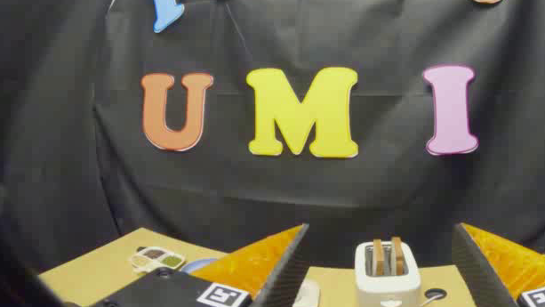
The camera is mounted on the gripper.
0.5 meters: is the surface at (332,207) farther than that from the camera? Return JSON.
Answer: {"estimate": true}
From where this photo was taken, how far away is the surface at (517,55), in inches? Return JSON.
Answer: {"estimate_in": 23.0}
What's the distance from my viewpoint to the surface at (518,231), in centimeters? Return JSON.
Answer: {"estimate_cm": 65.3}
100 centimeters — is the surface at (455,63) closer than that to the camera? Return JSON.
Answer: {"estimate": true}
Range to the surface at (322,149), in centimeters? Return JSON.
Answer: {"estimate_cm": 86.2}
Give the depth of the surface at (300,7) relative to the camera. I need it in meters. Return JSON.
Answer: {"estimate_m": 0.854}
